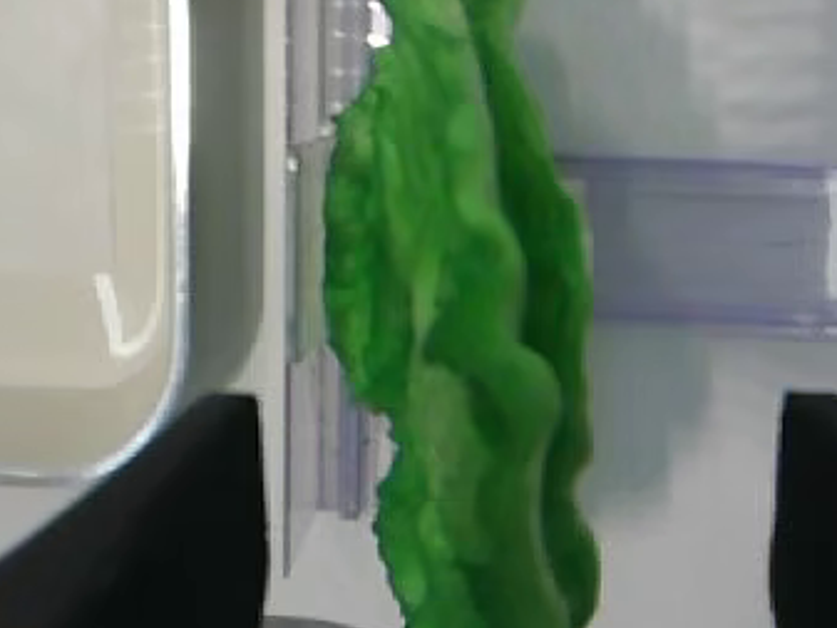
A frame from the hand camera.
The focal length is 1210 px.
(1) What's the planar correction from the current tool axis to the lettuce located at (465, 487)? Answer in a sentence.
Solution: Lining the jaws up with the lettuce located at (465, 487) requires a translation of 0.006 m to the left and 0.018 m down.
